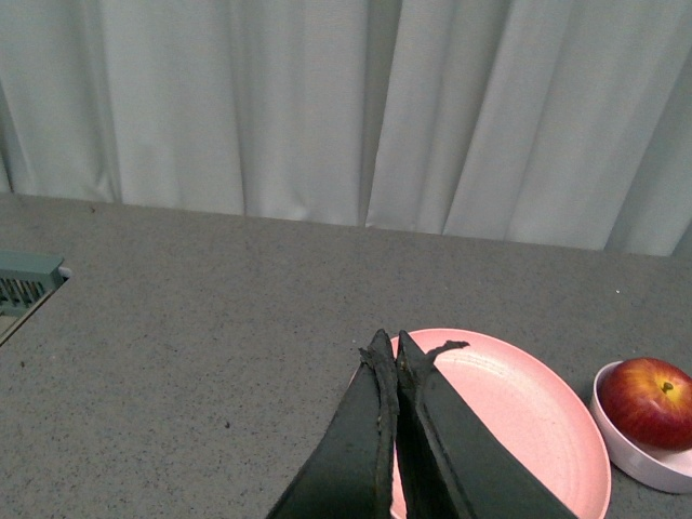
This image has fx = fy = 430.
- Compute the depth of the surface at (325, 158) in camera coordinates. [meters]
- 0.646 m
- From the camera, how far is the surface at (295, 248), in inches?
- 25.2 in
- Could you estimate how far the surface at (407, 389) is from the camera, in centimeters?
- 8.1 cm
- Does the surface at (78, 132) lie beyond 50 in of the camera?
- nope
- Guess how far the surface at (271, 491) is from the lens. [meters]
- 0.342 m
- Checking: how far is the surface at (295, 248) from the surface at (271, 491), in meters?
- 0.362 m
